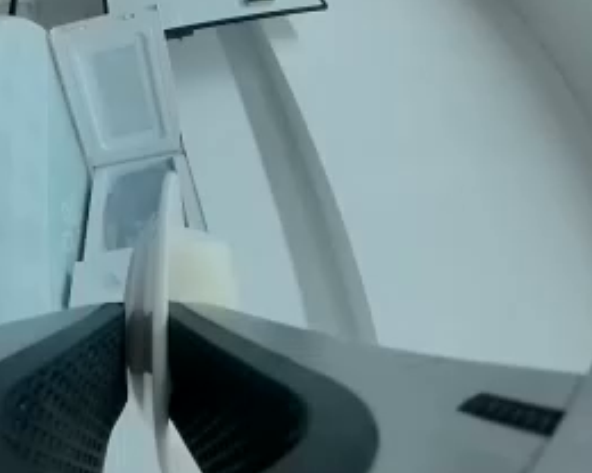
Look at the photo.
Prompt: What is the distance between the camera and the point at <265, 173> (feet)? Tell me briefly.
Response: Roughly 4.4 ft from the viewpoint.

Prompt: Distance of the point at <335, 146> from camera < 2 ft? (yes/no)
Response: no

Prompt: Depth to the point at <413, 319>, please. Report lengths in feet. Tell me briefly.
Response: Depth: 4.0 ft.

Prompt: Determine the distance from the point at <424, 153> to the point at <335, 287>. Report lengths in feet. Tell me briefly.
Response: 2.0 ft or so.

Prompt: i need the depth for the point at <329, 269>
Report lengths in feet. Tell me briefly.
Response: 4.4 ft or so.

Prompt: How far away from the viewer does the point at <276, 51> sit (feet)? Tell me briefly.
Response: The camera is 4.3 ft from the point at <276, 51>.

Prompt: The point at <424, 153> — depth (feet)? Tell me briefly.
Response: 4.5 ft.

Prompt: i need the depth for the point at <335, 287>
Report lengths in feet. Tell me briefly.
Response: Its depth is about 4.4 ft.

